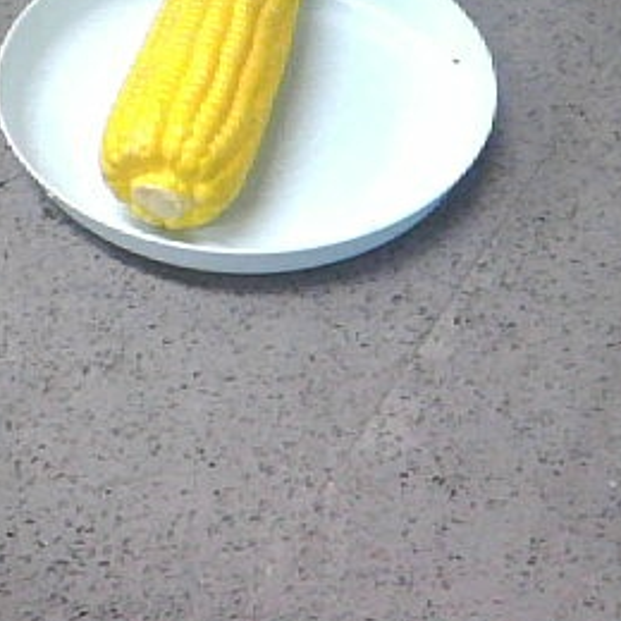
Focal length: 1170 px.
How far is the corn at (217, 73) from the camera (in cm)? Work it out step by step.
Real size ~ 5.0 cm
Edge pixels: (142, 45), (278, 97)
Size in the image = sqrt((278 - 142)**2 + (97 - 45)**2) = 146 px
Distance from the camera = focal length * real size / size in the image = 1170 * 5.0 / 146 = 40.1 cm
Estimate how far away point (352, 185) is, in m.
0.43
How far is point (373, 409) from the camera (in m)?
0.38
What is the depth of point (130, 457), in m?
0.36
